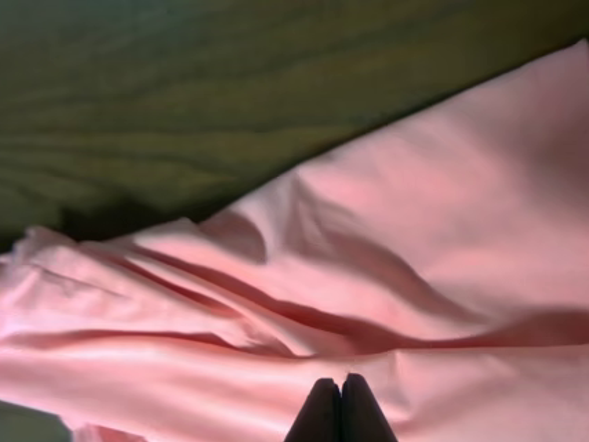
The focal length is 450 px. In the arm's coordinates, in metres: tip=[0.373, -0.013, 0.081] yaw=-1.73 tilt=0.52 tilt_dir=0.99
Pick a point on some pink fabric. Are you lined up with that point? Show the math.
Pink fabric: pixel (488, 261)
Spot straight below the gripper: (448, 291)
Offset right in the image ≈ 0.015 m
Offset up in the image ≈ 0.015 m
Image right, in the arm's axes = (cos(yaw), sin(yaw)) = (cos(-1.73), sin(-1.73)) = (-0.159, -0.987)
Image up, in the arm's axes = (-sin(yaw), cos(yaw)) = (0.987, -0.159)
Move = offset right × image right + offset up × image up = 0.015 × (-0.159, -0.987) + 0.015 × (0.987, -0.159) = (0.012, -0.017) m
Goal = tip + move = (0.373, -0.013) + (0.012, -0.017) = (0.385, -0.030) m
Distance to move = √(0.012² + (-0.017)²) = 0.021 m
Lined up (within 0.02 m)? 0.021 ≥ 0.02, so no
